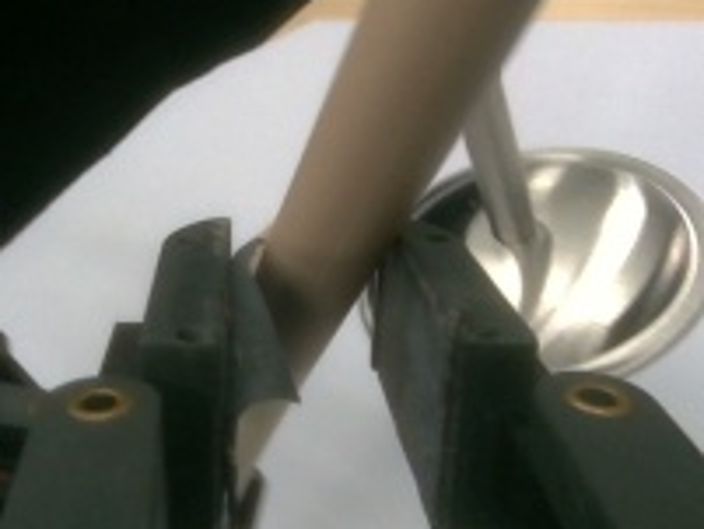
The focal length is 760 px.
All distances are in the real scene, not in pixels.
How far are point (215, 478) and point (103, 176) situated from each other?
0.457 m

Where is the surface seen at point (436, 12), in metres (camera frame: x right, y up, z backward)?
(0.008, 0.026, -0.080)

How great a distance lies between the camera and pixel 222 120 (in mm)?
504

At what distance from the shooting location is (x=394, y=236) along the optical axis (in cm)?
9.7

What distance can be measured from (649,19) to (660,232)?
20.0 centimetres

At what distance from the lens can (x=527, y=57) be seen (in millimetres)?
454

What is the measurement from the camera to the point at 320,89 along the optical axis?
0.495 meters

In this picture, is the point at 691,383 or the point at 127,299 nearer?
the point at 691,383

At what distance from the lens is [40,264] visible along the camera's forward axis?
17.66 inches

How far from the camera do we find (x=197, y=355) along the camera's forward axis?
0.075 meters

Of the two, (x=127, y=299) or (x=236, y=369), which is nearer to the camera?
(x=236, y=369)

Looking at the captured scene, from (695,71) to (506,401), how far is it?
37.2 centimetres

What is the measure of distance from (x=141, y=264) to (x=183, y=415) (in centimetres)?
35.8

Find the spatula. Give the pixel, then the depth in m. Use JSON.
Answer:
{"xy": [443, 36], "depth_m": 0.081}

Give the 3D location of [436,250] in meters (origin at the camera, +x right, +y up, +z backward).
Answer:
(0.010, 0.002, -0.094)

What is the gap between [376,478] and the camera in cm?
28.9

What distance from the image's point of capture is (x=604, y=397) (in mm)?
77

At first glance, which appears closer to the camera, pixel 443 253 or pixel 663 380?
pixel 443 253
